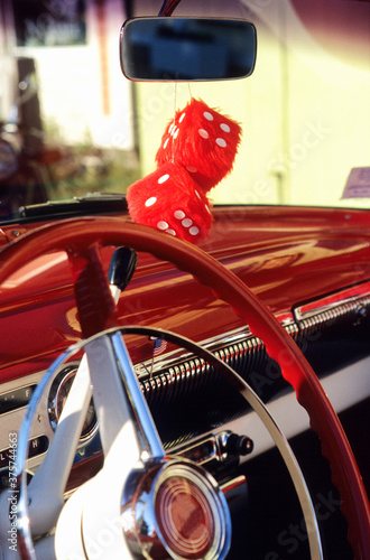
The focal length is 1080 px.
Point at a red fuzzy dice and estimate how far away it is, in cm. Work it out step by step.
Pixel: (201, 143)
Edge pixels: (177, 111), (224, 176)
Apparent size = √((224 − 177)² + (176 − 111)²) = 80 px
Real size ≈ 10.9 cm
Depth = focal length × real size / apparent size = 1080 × 10.9 / 80 = 147.2 cm
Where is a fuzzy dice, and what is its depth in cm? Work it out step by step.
Pixel: (170, 203)
Edge pixels: (135, 183), (210, 226)
Apparent size = √((210 − 135)² + (226 − 183)²) = 86 px
Real size ≈ 11.3 cm
Depth = focal length × real size / apparent size = 1080 × 11.3 / 86 = 141.9 cm
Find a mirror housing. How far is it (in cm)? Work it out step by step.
Pixel: (187, 49)
Edge pixels: (120, 49), (256, 48)
Apparent size = √((256 − 120)² + (49 − 48)²) = 136 px
Real size ≈ 20.1 cm
Depth = focal length × real size / apparent size = 1080 × 20.1 / 136 = 159.6 cm
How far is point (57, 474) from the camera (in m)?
1.17
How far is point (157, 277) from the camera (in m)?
1.58
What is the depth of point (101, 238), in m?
1.15
